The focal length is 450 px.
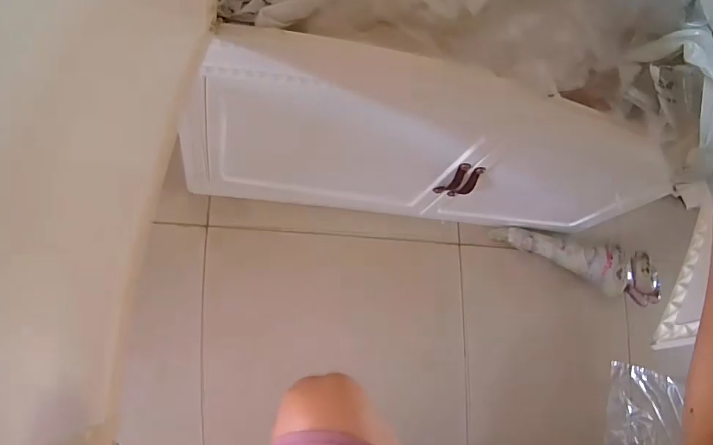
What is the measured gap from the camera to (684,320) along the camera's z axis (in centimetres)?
41.3

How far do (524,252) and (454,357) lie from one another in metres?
0.274

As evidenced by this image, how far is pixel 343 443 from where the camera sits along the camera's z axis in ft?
1.380

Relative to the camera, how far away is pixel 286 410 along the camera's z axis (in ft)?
1.472

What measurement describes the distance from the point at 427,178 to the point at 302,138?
215 mm

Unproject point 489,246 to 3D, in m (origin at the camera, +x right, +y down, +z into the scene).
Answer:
(0.275, 0.049, 0.909)

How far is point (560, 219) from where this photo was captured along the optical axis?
0.897 metres

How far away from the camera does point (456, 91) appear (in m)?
0.498

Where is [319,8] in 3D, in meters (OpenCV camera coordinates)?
(-0.039, -0.213, 0.414)

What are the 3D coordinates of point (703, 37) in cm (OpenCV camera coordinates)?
(29.6, -17.0, 28.4)

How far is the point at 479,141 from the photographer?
607 mm

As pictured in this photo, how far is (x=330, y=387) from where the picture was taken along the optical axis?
1.515 ft

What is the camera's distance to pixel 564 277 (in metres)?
0.961

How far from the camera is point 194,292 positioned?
29.34 inches
